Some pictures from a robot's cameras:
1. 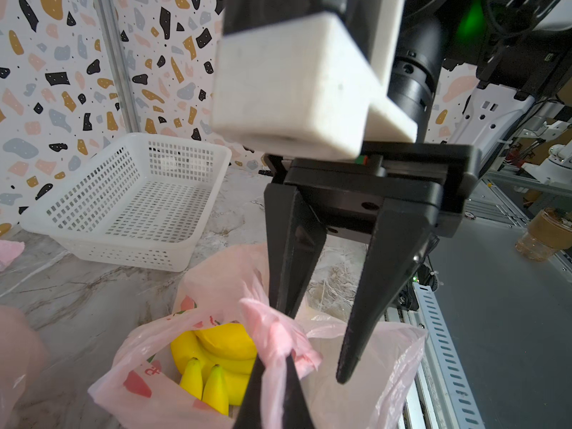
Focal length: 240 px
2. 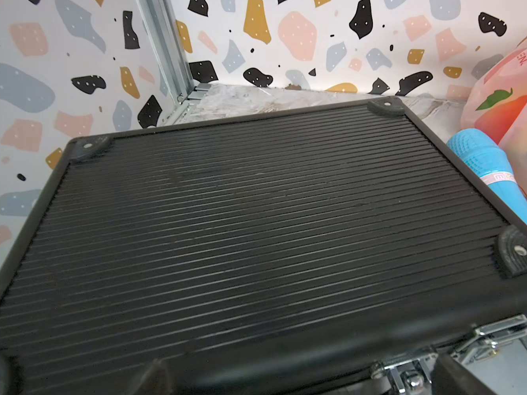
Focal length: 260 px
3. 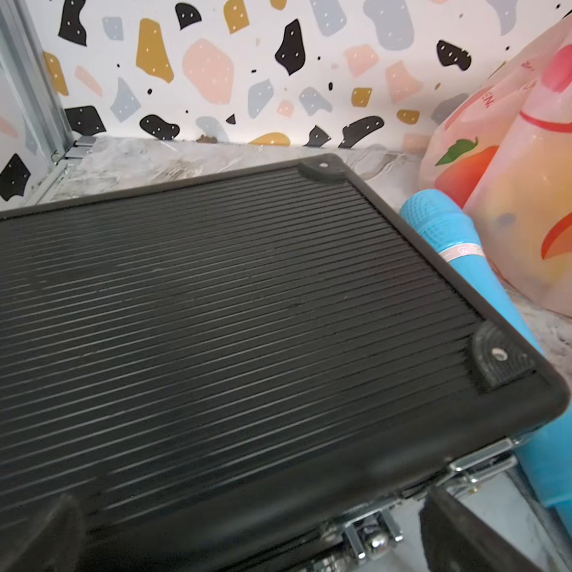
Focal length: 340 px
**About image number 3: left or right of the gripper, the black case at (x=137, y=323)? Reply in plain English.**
I'm going with left.

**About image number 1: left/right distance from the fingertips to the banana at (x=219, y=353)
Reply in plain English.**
Should be 6.9 cm left.

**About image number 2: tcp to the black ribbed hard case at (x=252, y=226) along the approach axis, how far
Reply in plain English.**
It's 7.5 cm.

